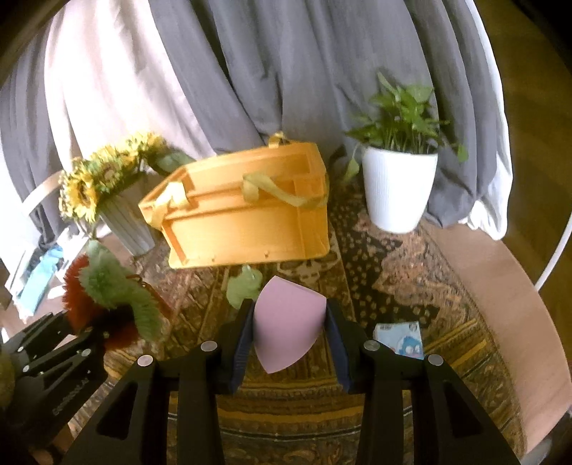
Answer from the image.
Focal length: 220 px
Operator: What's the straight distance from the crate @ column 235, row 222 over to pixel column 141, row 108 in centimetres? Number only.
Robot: 39.3
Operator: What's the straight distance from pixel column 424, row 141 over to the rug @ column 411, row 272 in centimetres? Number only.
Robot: 20.9
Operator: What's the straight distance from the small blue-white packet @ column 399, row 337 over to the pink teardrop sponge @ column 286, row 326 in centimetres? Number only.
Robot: 16.4
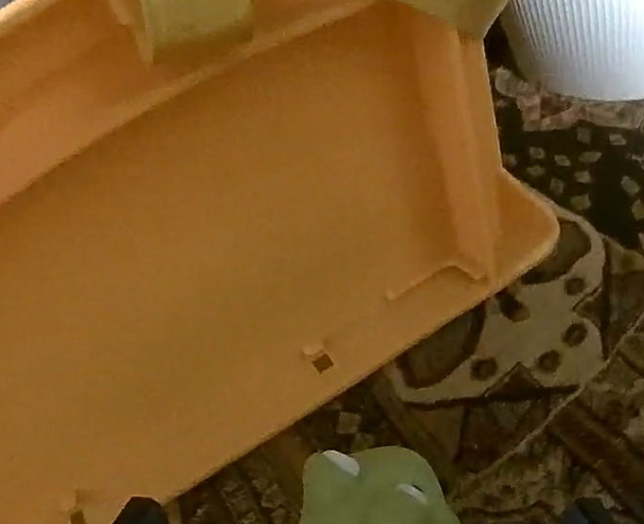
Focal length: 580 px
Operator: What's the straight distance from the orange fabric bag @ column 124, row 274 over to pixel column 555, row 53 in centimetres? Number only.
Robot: 24.7
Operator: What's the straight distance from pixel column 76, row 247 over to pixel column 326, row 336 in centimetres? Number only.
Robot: 8.5
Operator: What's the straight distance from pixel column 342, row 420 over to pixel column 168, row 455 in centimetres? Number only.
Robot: 5.6
